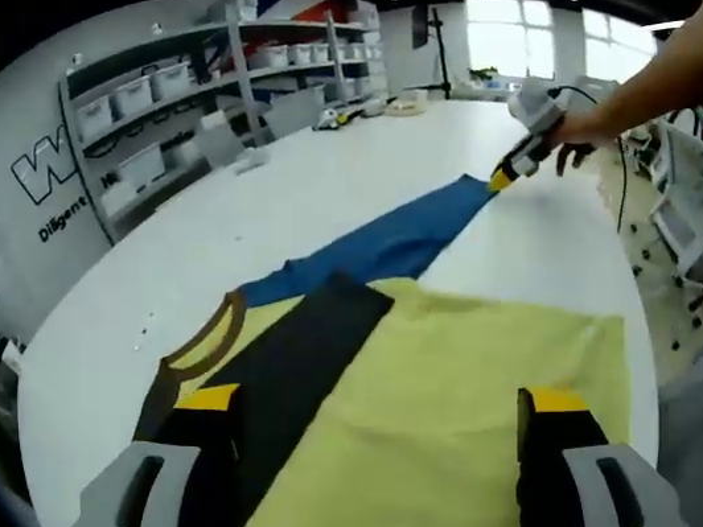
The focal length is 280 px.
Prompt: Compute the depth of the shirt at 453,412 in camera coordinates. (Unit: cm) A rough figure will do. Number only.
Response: 18

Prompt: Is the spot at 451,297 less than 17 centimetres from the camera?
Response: Nope.

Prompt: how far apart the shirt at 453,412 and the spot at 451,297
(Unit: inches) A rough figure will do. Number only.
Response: 5

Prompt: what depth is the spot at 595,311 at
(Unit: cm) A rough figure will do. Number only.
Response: 20

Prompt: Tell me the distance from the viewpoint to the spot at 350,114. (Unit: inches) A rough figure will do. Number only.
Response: 44

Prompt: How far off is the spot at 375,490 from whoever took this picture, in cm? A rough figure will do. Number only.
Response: 14

